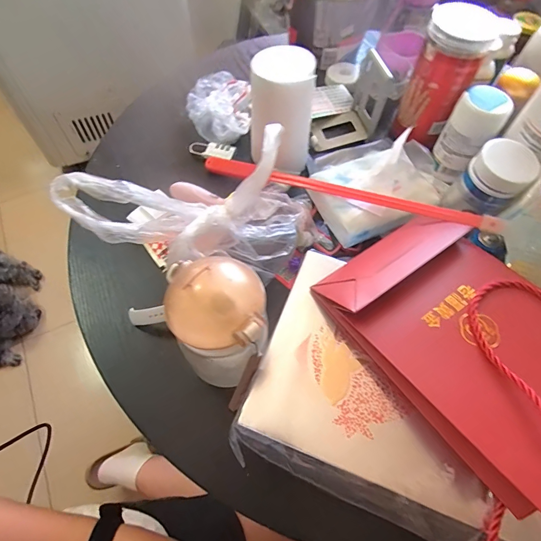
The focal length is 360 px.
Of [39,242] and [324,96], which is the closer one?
[324,96]

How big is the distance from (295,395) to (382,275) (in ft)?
0.411

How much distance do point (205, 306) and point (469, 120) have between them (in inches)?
14.33

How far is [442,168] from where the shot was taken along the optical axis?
1.509 ft

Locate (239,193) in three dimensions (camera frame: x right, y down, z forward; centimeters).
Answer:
(-2.7, -6.7, 31.2)

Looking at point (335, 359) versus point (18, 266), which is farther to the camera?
point (18, 266)

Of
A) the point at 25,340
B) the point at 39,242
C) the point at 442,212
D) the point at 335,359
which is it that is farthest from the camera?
the point at 39,242

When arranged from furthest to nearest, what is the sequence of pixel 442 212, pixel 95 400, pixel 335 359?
1. pixel 95 400
2. pixel 442 212
3. pixel 335 359

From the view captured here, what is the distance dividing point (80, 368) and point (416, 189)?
990 millimetres

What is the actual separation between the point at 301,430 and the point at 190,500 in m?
0.395

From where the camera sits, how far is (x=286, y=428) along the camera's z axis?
0.279 meters

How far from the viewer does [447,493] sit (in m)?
0.256

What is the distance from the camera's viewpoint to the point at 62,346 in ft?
3.439

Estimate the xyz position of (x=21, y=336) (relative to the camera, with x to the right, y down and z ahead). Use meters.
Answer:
(-0.721, 0.190, 1.039)

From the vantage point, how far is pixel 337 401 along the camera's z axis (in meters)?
0.286

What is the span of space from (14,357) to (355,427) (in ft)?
3.615

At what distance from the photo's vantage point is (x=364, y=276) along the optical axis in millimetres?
317

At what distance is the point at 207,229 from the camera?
303 mm

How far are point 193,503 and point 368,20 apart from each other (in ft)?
2.622

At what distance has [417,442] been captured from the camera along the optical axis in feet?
0.894

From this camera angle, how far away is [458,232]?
332mm

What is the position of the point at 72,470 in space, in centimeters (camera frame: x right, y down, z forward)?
(-45.1, 45.6, 82.0)

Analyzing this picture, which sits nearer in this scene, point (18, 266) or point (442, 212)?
point (442, 212)
